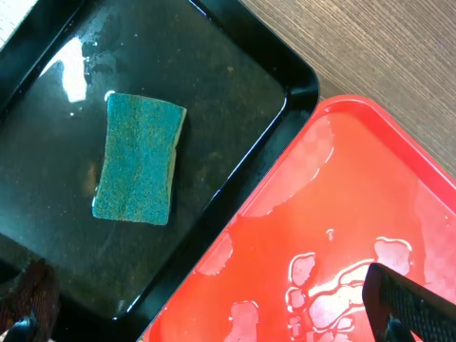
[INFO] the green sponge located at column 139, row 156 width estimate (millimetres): 50
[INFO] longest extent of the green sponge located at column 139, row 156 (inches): 3.6
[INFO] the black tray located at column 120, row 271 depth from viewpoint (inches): 10.2
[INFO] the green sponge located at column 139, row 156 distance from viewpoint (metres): 0.223
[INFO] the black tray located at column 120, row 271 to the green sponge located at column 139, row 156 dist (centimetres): 10.5
